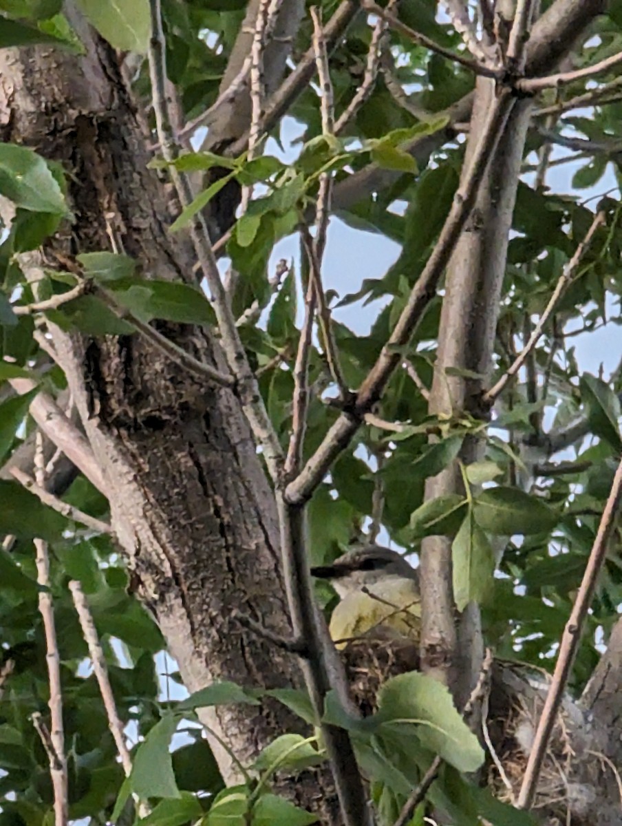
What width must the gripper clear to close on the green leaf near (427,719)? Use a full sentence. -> A grasp on the green leaf near (427,719) requires a jaw opening of about 3.1 centimetres.
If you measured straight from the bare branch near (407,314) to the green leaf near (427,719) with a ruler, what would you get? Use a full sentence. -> The straight-line distance between the bare branch near (407,314) and the green leaf near (427,719) is 17.7 centimetres.
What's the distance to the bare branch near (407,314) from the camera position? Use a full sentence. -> The bare branch near (407,314) appears at a camera distance of 62.5 centimetres.
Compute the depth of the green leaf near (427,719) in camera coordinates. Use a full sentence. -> The range from the camera to the green leaf near (427,719) is 62.1 centimetres.
